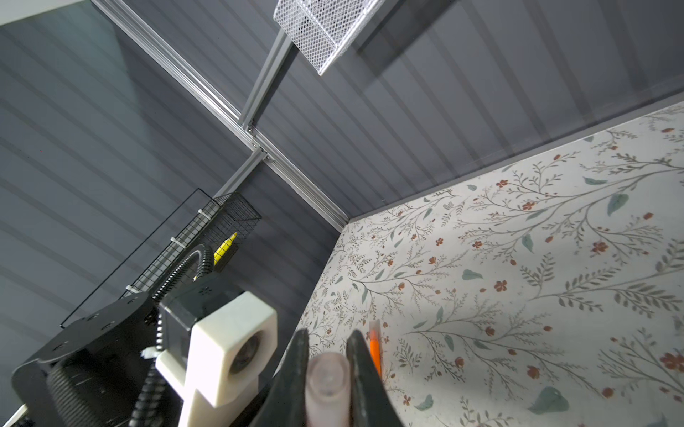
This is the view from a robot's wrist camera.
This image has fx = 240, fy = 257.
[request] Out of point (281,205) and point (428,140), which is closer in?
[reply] point (428,140)
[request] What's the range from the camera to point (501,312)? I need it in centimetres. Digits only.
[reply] 30.4
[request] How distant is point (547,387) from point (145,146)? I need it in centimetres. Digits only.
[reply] 85.2
